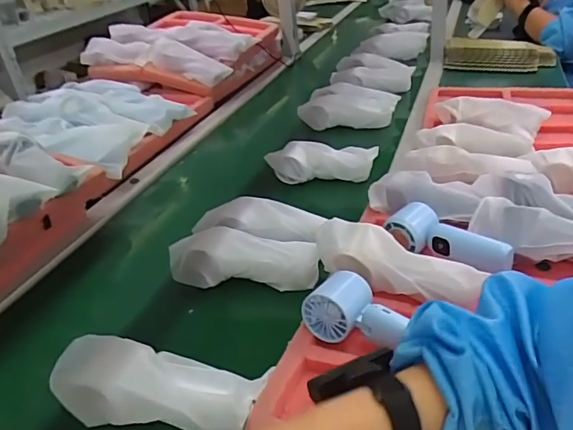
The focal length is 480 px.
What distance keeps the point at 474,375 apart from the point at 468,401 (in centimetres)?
1.8

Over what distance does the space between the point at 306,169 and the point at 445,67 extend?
0.616 meters

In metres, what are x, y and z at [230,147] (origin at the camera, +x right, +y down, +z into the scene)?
(-0.129, -0.157, 1.143)

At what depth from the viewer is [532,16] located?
1262 millimetres

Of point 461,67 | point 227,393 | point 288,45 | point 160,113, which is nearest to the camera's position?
point 227,393

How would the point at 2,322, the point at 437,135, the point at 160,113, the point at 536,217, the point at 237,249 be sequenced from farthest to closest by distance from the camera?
1. the point at 160,113
2. the point at 437,135
3. the point at 2,322
4. the point at 237,249
5. the point at 536,217

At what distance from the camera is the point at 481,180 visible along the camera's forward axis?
1.960 ft

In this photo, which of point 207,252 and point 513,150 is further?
point 513,150

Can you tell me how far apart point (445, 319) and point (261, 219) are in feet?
1.136

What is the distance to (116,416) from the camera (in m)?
0.450

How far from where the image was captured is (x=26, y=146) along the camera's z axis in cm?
70.5

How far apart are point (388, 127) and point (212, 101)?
413 mm

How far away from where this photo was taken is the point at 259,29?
1315mm

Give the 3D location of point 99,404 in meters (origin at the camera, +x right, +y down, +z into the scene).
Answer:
(-0.164, 0.168, 0.449)

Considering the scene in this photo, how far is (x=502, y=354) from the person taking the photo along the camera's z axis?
329mm

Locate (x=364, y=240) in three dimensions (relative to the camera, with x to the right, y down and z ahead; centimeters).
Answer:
(8.5, 2.8, 51.7)

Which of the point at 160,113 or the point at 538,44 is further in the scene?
the point at 538,44

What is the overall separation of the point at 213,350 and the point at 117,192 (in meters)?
0.347

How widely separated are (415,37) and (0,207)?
114.5cm

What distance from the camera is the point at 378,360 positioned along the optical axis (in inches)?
14.96

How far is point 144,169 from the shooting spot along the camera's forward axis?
0.900m

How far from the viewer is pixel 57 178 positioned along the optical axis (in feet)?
2.208
